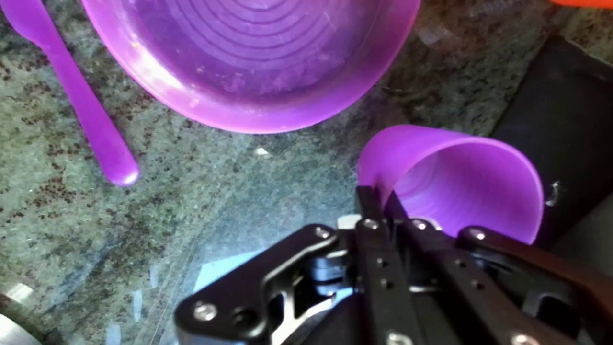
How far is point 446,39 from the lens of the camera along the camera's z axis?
226 millimetres

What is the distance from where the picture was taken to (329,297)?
0.404 feet

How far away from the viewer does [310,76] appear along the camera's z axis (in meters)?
0.224

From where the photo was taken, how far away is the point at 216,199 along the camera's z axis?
25.0cm

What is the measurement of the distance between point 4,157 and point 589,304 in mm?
306

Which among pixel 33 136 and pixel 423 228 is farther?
pixel 33 136

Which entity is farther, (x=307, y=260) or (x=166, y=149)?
(x=166, y=149)

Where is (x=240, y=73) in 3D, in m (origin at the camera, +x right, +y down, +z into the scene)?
(-0.043, -0.063, 0.220)

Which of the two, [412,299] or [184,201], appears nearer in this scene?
[412,299]

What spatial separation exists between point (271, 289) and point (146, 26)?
0.183 m

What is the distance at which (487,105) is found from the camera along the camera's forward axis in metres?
0.243

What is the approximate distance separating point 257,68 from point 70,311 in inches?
9.27

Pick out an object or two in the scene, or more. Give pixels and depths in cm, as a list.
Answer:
- purple plate [258, 53]: 21.6 cm
- purple cup [462, 179]: 20.2 cm

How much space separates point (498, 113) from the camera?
246 millimetres

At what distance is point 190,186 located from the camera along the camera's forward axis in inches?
9.64

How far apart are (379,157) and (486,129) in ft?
0.361

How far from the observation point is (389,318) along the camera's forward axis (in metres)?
0.074

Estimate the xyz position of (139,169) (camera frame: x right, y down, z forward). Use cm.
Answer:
(-11.5, -0.3, 23.8)
